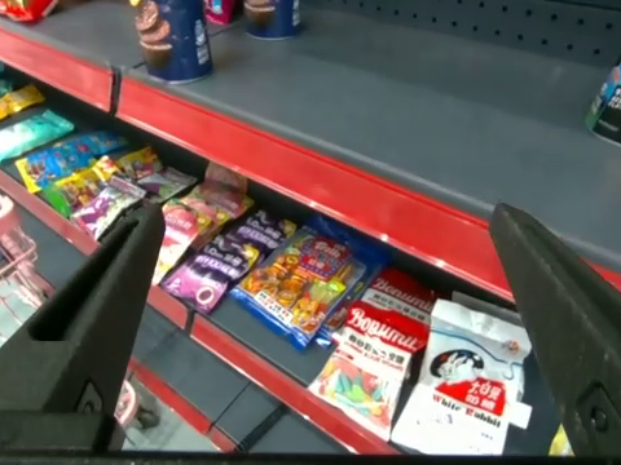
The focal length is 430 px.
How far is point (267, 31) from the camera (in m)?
0.48
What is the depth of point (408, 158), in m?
0.31
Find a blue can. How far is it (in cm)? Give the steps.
Position in the image: (171, 27)
Opposite edges: (140, 45), (206, 35)
Span in pixels = √((206 - 140)² + (45 - 35)²) = 67 px
Actual span ≈ 5.9 cm
Depth = focal length · actual span / span in pixels = 430 · 5.9 / 67 = 37.9 cm
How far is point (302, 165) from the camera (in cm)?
32.1
